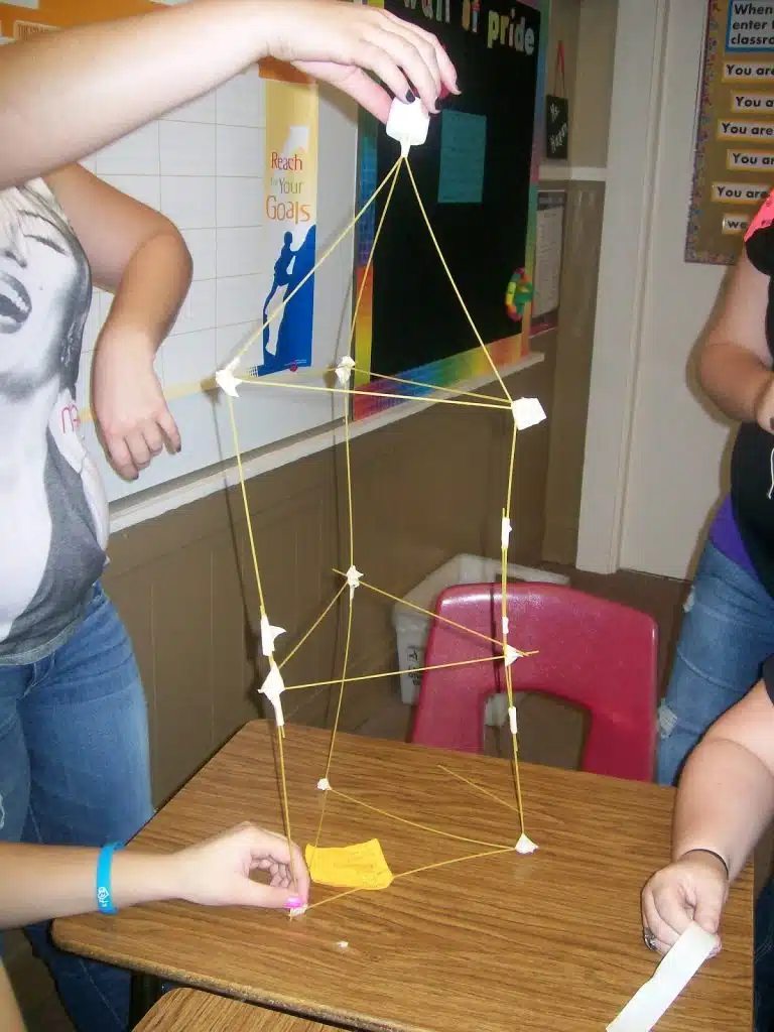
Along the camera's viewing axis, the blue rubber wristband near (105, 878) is 136.4 centimetres out.
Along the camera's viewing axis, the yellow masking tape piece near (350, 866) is 144.9 centimetres out.
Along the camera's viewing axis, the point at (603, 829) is 150.6 centimetres out.
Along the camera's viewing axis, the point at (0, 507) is 141.3 centimetres out.
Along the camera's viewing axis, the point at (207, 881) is 137.4 centimetres out.
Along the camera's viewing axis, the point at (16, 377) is 141.3 centimetres out.
